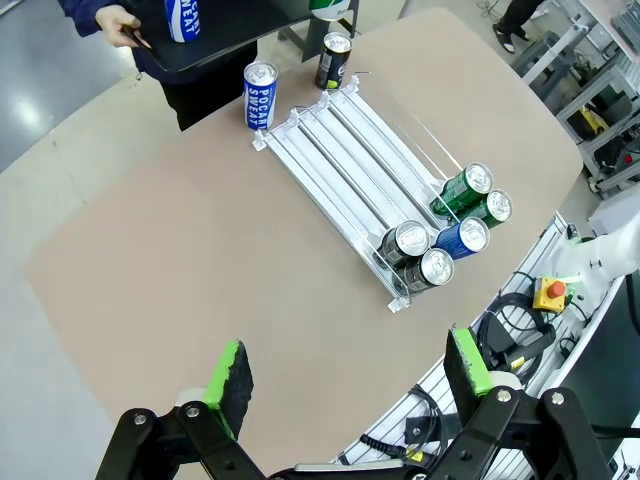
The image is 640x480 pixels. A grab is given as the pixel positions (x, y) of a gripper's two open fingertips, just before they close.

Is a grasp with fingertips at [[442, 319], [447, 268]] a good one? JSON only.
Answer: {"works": false, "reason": "finger_hits_object"}

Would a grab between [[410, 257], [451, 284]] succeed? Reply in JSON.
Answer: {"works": false, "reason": "finger_hits_object"}

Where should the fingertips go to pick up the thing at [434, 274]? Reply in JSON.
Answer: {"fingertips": [[427, 297], [434, 246]]}

